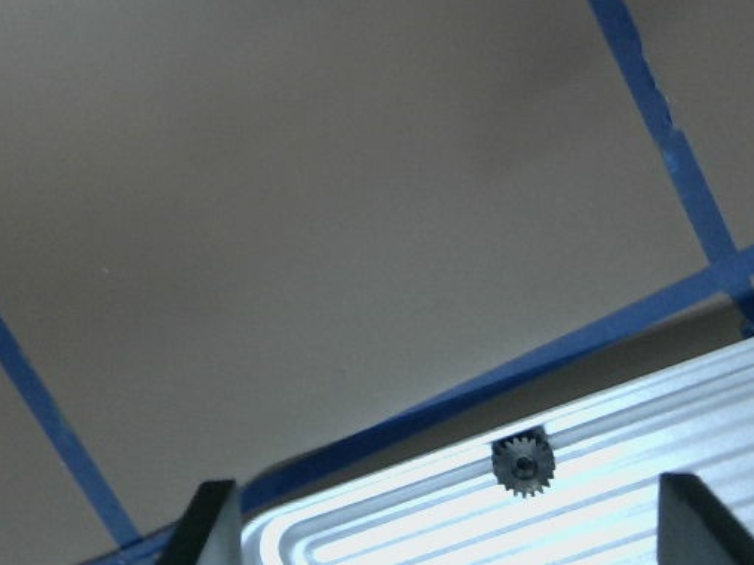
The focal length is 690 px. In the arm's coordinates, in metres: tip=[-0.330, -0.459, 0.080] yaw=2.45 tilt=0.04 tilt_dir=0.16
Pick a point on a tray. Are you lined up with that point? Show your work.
Tray: pixel (748, 484)
Going straight down, the gripper lands at: (433, 372)
Gap right in the picture ≈ 0.112 m
Gap up in the picture ≈ -0.042 m
Picture right, in the arm's axes = (cos(yaw), sin(yaw)) = (cos(2.45), sin(2.45)) = (-0.770, 0.638)
Picture up, in the arm's axes = (-sin(yaw), cos(yaw)) = (-0.638, -0.770)
Move = gap right * picture right + gap up * picture up = 0.112 * (-0.770, 0.638) + (-0.042) * (-0.638, -0.770) = (-0.059, 0.104) m
New position = tip + move = (-0.330, -0.459) + (-0.059, 0.104) = (-0.389, -0.355) m
Distance to move = sqrt((-0.059)^2 + 0.104^2) = 0.120 m
Lined up (within 0.02 m)? 0.120 >= 0.02, so no
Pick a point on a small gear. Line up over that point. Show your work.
Small gear: pixel (523, 461)
Going straight down, the gripper lands at: (433, 372)
Gap right in the picture ≈ 0.030 m
Gap up in the picture ≈ -0.028 m
Picture right, in the arm's axes = (cos(yaw), sin(yaw)) = (cos(2.45), sin(2.45)) = (-0.770, 0.638)
Picture up, in the arm's axes = (-sin(yaw), cos(yaw)) = (-0.638, -0.770)
Move = gap right * picture right + gap up * picture up = 0.030 * (-0.770, 0.638) + (-0.028) * (-0.638, -0.770) = (-0.005, 0.041) m
New position = tip + move = (-0.330, -0.459) + (-0.005, 0.041) = (-0.335, -0.418) m
Distance to move = sqrt((-0.005)^2 + 0.041^2) = 0.041 m
Lined up before moving (within 0.02 m)? 0.041 >= 0.02, so no
